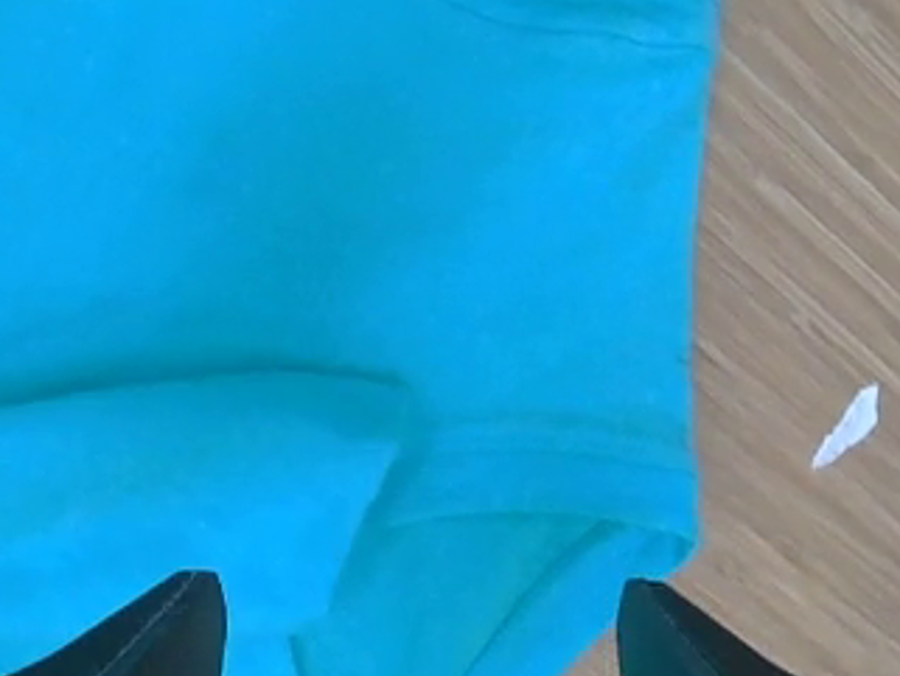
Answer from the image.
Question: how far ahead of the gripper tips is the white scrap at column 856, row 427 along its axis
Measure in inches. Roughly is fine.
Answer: Around 5 in forward.

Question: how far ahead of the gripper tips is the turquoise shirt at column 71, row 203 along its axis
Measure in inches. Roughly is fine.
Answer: Around 5 in forward.

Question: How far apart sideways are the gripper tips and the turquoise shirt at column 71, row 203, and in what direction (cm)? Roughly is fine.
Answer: Best guess: 8 cm left.

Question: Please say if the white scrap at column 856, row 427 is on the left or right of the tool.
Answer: Should be right.

